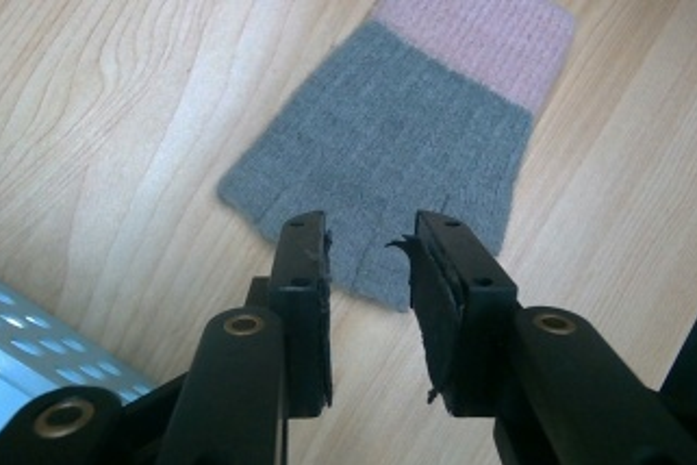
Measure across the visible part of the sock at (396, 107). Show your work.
True span ≈ 10.1 cm
Edge pixels: (333, 54), (509, 203)
Apparent span = sqrt((509 - 333)^2 + (203 - 54)^2) = 231 px
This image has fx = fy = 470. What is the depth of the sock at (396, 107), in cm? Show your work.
Distance from the camera = focal length * true span / apparent span = 470 * 10.1 / 231 = 20.5 cm
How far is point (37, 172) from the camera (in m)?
0.192
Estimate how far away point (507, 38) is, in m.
0.219
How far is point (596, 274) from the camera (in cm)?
21.0
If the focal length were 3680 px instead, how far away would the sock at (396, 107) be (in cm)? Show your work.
Distance from the camera = focal length * true span / apparent span = 3680 * 10.1 / 231 = 160.9 cm
